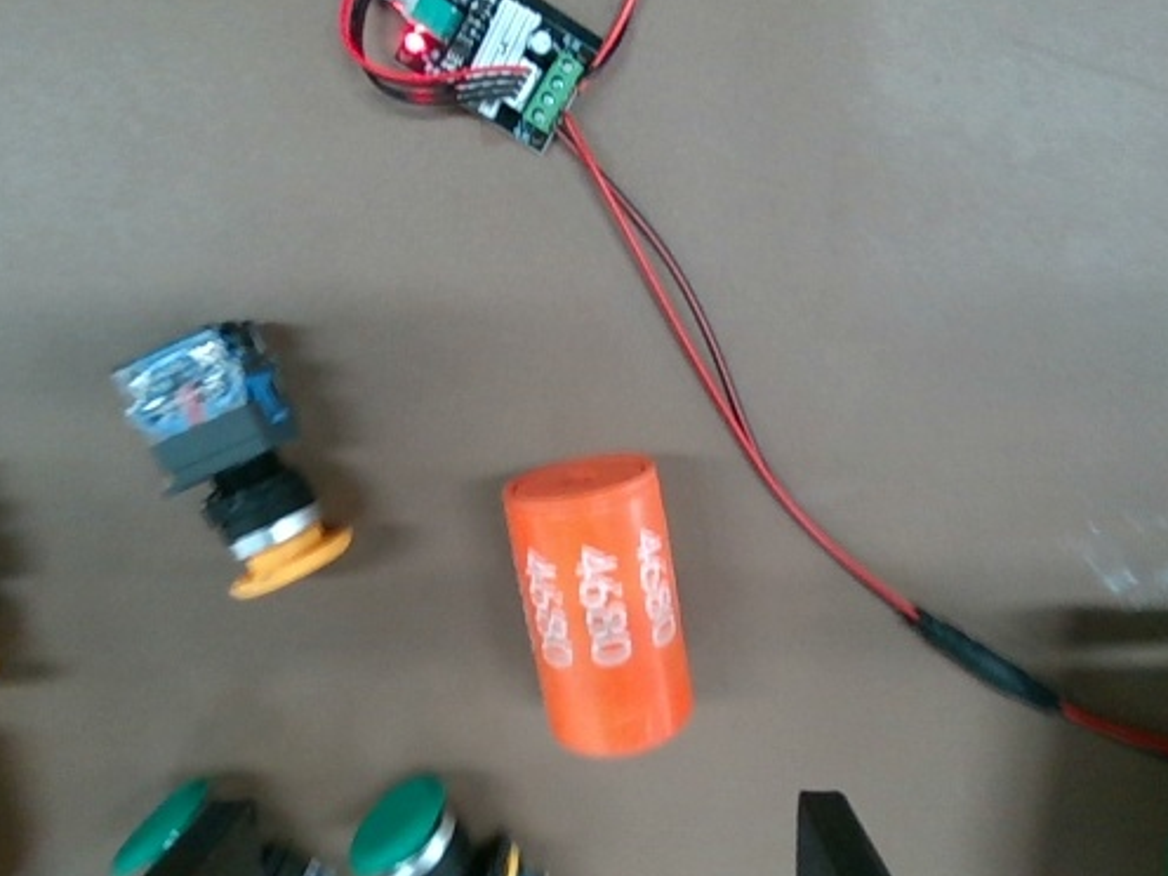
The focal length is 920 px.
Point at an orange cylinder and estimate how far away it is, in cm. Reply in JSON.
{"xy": [587, 519], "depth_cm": 25.4}
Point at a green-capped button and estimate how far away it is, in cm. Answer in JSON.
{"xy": [403, 820], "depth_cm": 30.4}
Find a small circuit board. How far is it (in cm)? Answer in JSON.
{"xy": [502, 24], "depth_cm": 25.0}
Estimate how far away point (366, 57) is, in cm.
25.8
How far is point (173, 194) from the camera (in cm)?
27.3
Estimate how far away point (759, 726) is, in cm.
31.5
